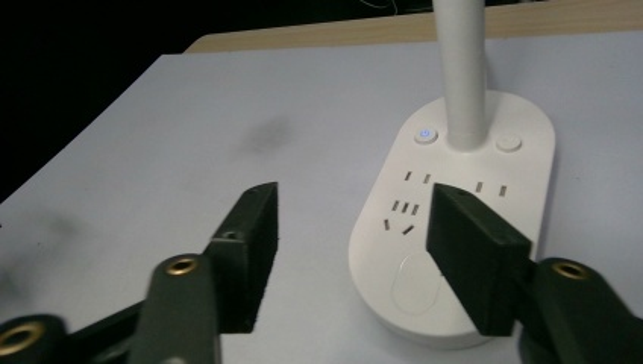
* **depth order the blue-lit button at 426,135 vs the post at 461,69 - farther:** the blue-lit button
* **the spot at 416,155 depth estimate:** 22.5 cm
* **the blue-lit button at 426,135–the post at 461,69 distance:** 6.7 cm
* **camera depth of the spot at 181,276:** 6.3 cm
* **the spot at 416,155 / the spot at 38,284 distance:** 40.8 cm
